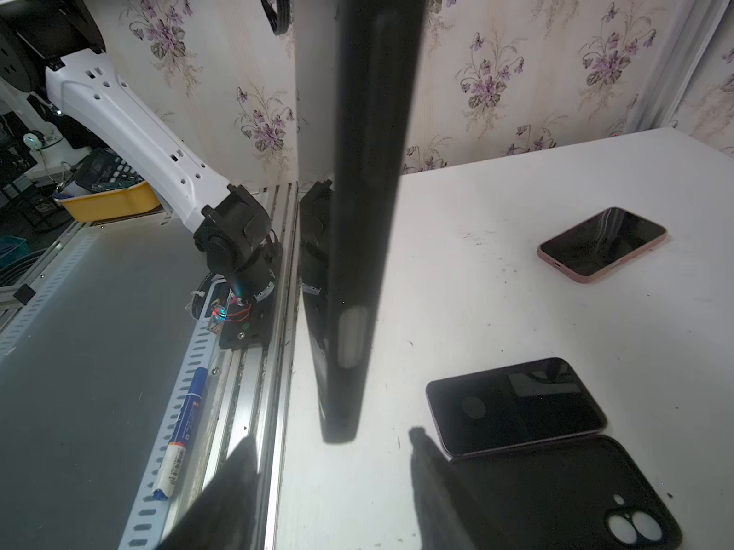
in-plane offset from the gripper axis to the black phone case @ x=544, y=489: right by 17.8 cm; down by 17.6 cm
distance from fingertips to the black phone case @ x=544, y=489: 26.7 cm
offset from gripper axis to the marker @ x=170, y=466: left by 16.0 cm; down by 21.2 cm
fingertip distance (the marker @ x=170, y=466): 29.7 cm
